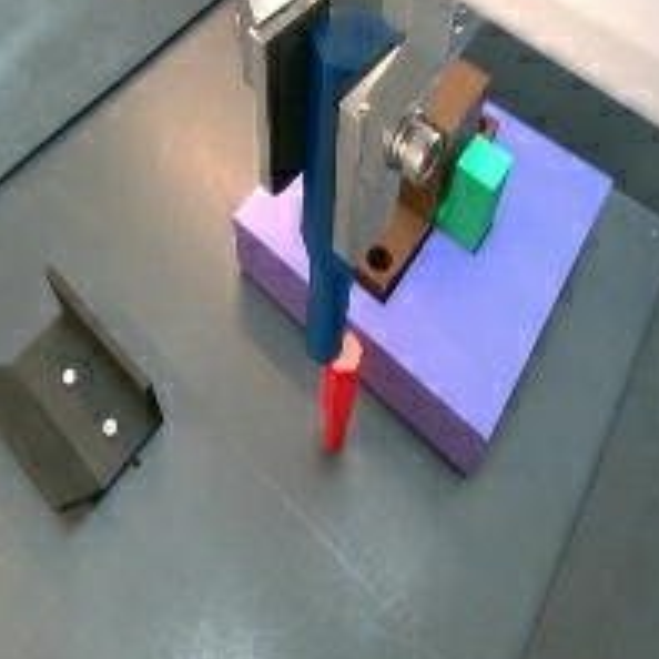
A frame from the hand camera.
Q1. Hey, which is nearer the camera, the surface at (x=161, y=11) or the surface at (x=71, y=327)?
A1. I'd say the surface at (x=71, y=327).

Q2. The surface at (x=231, y=21) vs the surface at (x=151, y=627): how much deeper into the scene is the first?
A2. Around 268 mm deeper.

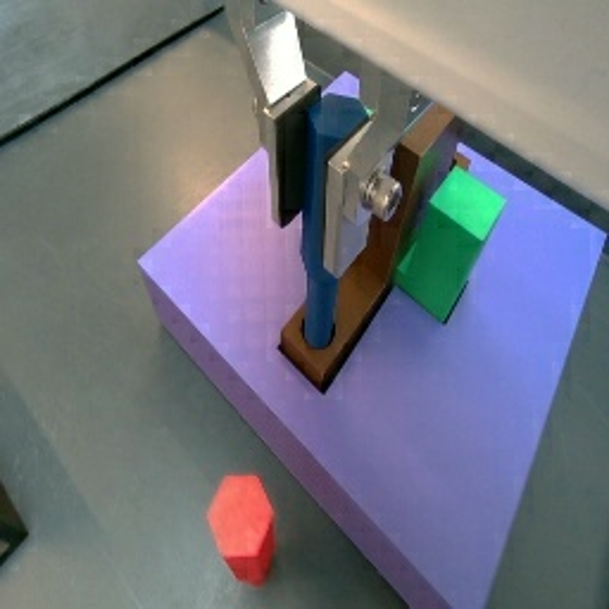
Q3. Hey, which is nearer the camera, the surface at (x=600, y=298) or the surface at (x=319, y=391)?
A3. I'd say the surface at (x=319, y=391).

Q4. The surface at (x=24, y=201) vs the surface at (x=246, y=334): how much deeper into the scene is the first?
A4. Around 111 mm deeper.

